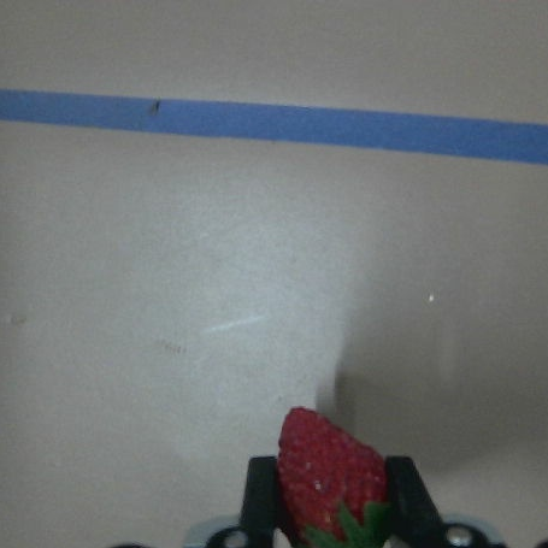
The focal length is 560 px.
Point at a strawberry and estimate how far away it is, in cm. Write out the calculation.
Pixel: (336, 508)
Edge pixels: (279, 489), (385, 485)
Span in the image = sqrt((385 - 279)^2 + (489 - 485)^2) = 106 px
Real span ≈ 2.6 cm
Distance from the camera = focal length * real span / span in the image = 560 * 2.6 / 106 = 13.7 cm
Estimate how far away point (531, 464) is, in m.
0.159
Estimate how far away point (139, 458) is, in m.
0.194
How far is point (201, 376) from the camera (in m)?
0.182
